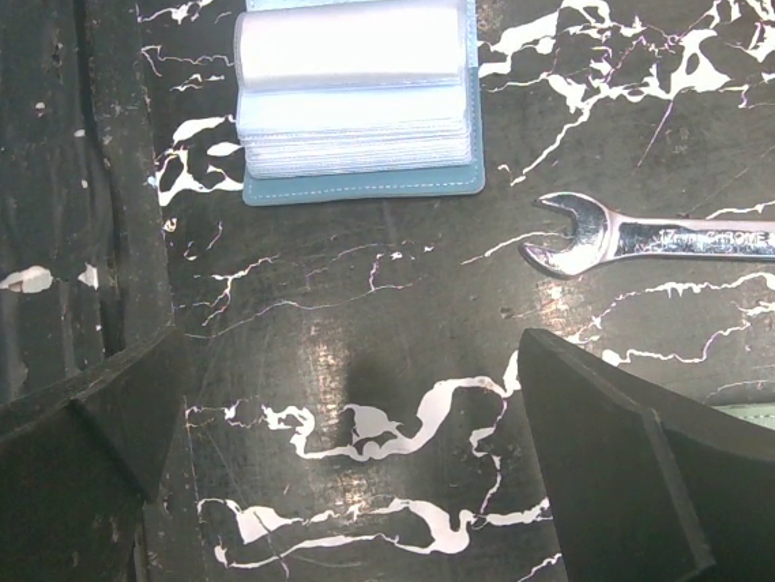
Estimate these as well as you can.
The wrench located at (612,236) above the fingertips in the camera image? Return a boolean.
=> true
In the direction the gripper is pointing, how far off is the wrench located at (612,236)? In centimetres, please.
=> 7.4
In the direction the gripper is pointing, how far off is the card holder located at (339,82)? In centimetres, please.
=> 13.3
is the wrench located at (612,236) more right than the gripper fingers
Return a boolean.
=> true
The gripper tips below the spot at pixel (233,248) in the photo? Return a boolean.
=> true
